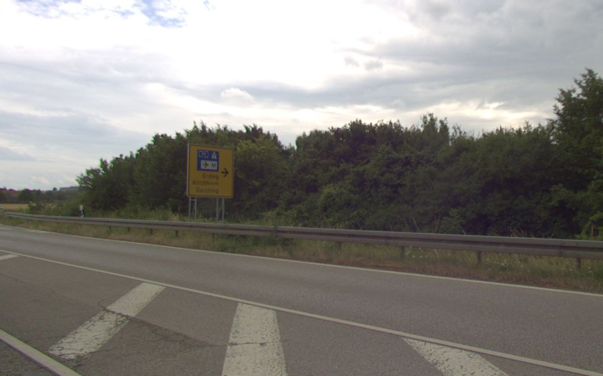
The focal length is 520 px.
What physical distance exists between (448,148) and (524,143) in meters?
3.58

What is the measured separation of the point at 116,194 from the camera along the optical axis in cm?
4387

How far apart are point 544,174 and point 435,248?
12.3 m

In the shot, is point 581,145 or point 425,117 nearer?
point 581,145

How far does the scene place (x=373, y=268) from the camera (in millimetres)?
10995

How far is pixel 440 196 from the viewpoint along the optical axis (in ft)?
70.2

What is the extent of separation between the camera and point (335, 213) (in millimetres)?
25155

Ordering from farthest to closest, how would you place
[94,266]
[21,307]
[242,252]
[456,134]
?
[456,134], [242,252], [94,266], [21,307]

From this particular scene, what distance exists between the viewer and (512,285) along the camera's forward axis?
8.35 meters

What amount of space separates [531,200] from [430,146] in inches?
261

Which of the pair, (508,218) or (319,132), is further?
(319,132)

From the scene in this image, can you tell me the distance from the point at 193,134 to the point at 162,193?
15.8 feet

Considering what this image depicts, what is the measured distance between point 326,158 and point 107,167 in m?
21.2

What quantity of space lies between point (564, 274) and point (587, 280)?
0.53m

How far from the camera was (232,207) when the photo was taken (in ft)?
104

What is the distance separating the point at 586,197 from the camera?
18.0m

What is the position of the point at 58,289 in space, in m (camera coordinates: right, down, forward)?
(-4.10, 1.69, 9.38)

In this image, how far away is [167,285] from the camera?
9.54m

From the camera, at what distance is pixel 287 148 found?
39088 millimetres

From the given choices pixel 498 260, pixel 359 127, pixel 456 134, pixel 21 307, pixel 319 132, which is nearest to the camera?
pixel 21 307

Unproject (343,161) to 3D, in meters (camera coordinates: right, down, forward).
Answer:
(2.39, -1.42, 28.97)

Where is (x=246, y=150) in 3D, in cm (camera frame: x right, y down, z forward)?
(-329, -223, 3234)
